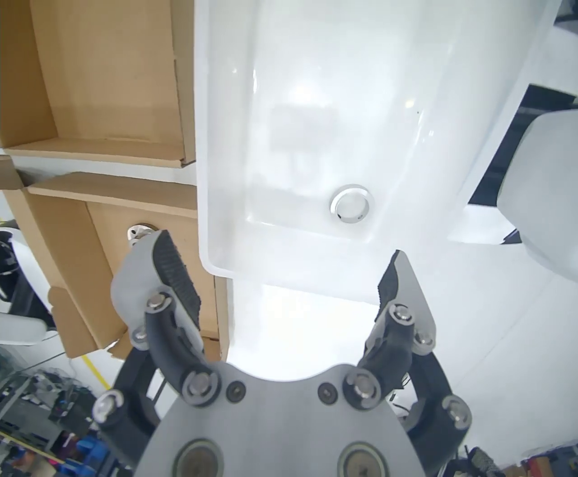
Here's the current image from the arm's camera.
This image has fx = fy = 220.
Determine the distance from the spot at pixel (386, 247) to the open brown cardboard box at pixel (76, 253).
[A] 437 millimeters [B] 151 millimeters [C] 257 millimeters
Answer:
A
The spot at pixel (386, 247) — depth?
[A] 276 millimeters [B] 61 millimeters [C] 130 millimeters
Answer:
A
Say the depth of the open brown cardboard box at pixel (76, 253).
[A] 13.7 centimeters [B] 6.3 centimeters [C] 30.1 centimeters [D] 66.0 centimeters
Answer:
C
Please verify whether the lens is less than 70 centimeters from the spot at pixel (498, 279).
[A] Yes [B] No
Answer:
B
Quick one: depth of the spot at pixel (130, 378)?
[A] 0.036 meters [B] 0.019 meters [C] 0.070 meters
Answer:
C
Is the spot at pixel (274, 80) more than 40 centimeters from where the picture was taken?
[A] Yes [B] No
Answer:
B
